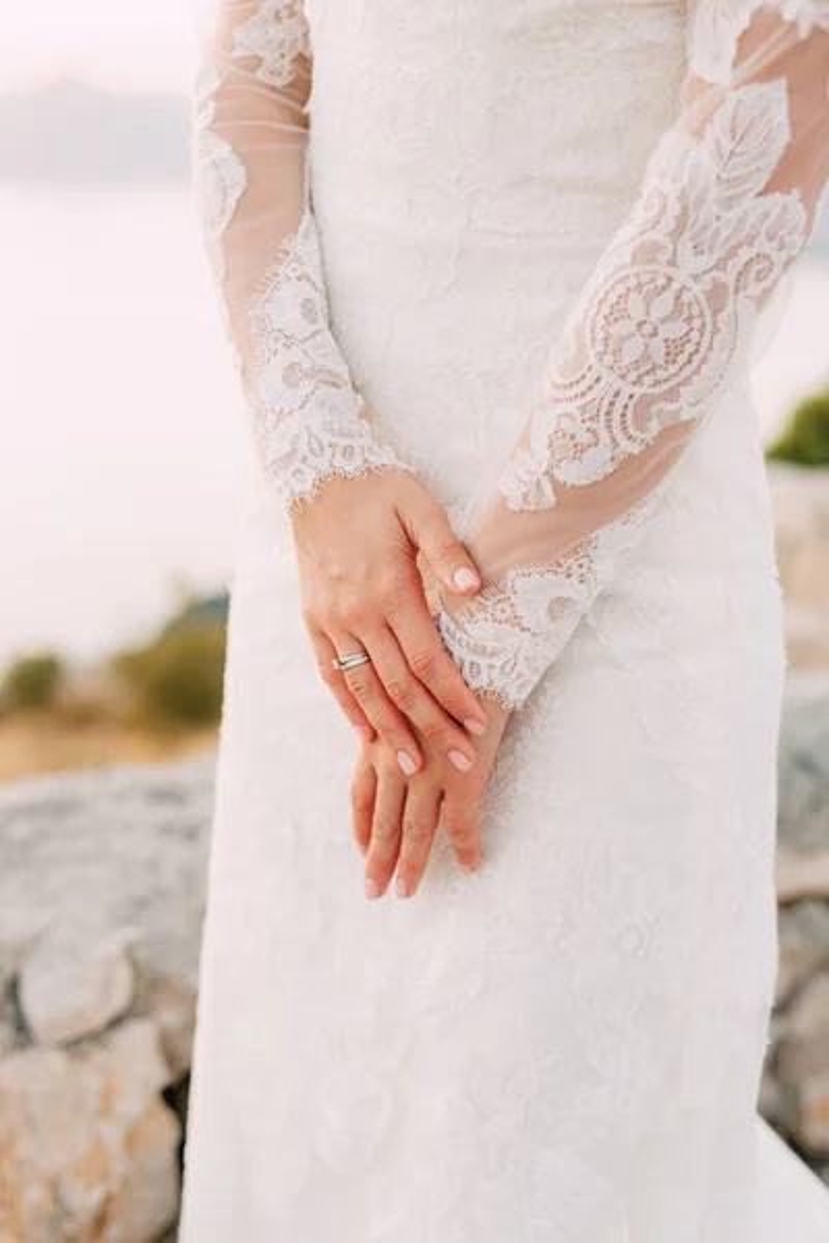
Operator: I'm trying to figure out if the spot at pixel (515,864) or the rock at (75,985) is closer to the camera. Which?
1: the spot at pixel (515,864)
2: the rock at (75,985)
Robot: 1
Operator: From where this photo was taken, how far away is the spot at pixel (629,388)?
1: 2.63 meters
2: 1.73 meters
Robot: 2
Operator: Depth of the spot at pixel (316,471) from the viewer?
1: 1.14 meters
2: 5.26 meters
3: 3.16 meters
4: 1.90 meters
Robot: 4
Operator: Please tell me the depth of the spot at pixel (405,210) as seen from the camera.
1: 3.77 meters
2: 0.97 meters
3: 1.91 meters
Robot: 3
